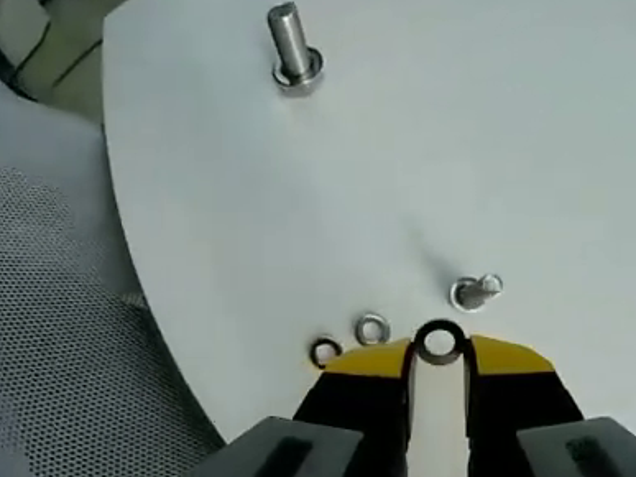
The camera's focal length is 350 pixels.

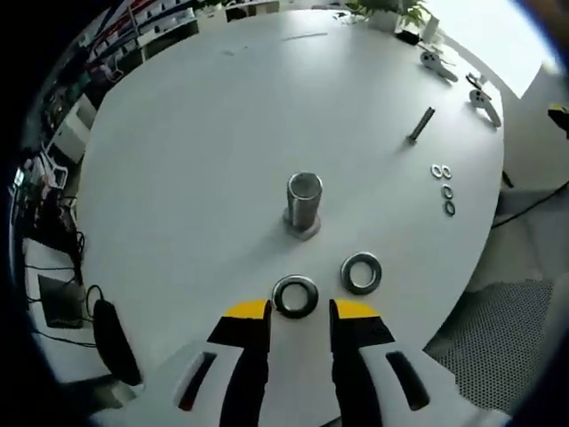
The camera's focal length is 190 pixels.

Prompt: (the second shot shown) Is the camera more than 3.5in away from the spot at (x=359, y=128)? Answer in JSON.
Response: {"answer": true}

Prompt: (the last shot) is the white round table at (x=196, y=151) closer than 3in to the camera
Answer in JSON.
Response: {"answer": false}

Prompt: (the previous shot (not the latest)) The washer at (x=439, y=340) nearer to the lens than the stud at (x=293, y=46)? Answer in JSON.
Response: {"answer": true}

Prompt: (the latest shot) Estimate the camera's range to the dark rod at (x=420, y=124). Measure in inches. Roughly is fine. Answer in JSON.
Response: {"answer_in": 7}

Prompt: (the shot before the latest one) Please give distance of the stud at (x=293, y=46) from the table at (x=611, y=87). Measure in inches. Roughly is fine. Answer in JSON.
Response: {"answer_in": 10}

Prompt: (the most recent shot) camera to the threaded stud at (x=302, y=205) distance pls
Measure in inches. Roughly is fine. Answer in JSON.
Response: {"answer_in": 4}

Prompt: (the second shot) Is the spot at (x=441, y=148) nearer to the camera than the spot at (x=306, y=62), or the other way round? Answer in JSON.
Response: {"answer": "spot at (x=441, y=148)"}

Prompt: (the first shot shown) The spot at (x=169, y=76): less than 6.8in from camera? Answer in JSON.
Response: {"answer": false}

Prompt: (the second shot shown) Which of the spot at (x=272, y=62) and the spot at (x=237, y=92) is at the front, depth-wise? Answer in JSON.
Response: {"answer": "spot at (x=237, y=92)"}

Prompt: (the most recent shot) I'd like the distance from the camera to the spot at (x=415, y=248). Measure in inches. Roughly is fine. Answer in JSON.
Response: {"answer_in": 6}

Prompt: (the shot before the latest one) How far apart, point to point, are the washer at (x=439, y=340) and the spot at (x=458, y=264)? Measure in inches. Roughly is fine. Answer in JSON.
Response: {"answer_in": 3}

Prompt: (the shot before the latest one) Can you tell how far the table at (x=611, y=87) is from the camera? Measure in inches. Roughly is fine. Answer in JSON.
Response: {"answer_in": 7}

